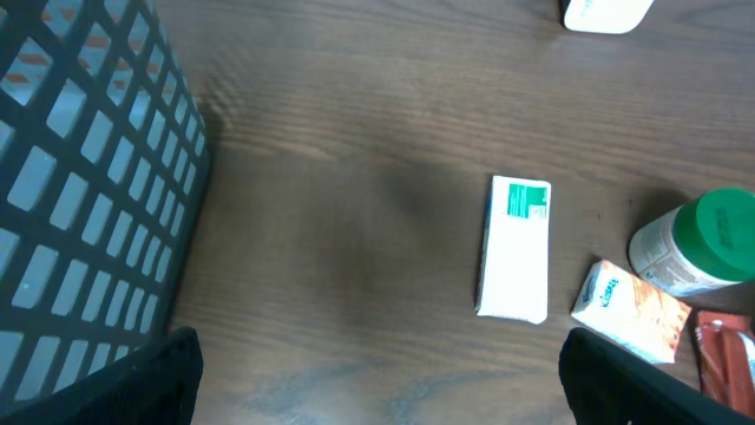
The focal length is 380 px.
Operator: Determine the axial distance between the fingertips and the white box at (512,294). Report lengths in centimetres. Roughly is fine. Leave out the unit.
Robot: 17
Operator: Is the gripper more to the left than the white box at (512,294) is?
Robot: yep
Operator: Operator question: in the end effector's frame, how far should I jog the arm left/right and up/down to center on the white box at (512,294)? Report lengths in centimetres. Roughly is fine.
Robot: 10 to the right and 12 down
